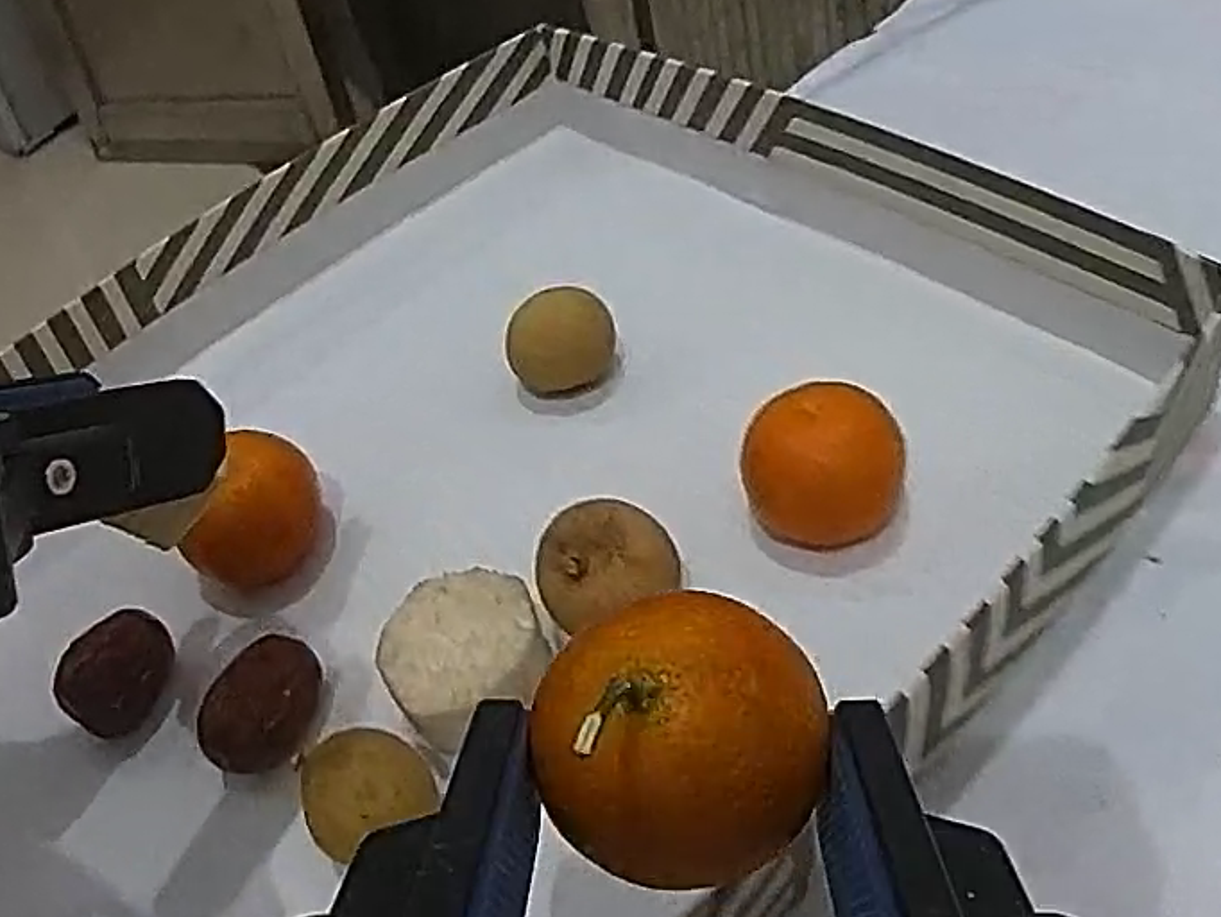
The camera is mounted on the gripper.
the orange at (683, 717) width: 3.1 centimetres
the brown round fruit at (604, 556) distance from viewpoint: 19.2 centimetres
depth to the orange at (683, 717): 10.5 centimetres
